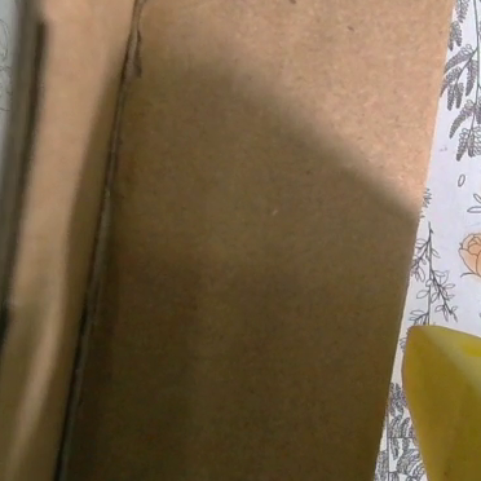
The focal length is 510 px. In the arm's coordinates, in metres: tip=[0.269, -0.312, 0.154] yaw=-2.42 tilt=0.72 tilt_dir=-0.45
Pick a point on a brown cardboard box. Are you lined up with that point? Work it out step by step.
Brown cardboard box: at (276, 98)
Spot straight below the gripper: (233, 355)
Error right in the image ≈ 0.014 m
Error up in the image ≈ 0.043 m
Image right, in the arm's axes = (cos(yaw), sin(yaw)) = (cos(-2.42), sin(-2.42)) = (-0.751, -0.661)
Image up, in the arm's axes = (-sin(yaw), cos(yaw)) = (0.661, -0.751)
Move = error right × image right + error up × image up = 0.014 × (-0.751, -0.661) + 0.043 × (0.661, -0.751) = (0.018, -0.042) m
Target = tip + move = (0.269, -0.312) + (0.018, -0.042) = (0.287, -0.354) m
Distance to move = √(0.018² + (-0.042)²) = 0.046 m
Lined up (within 0.02 m)? 0.046 ≥ 0.02, so no
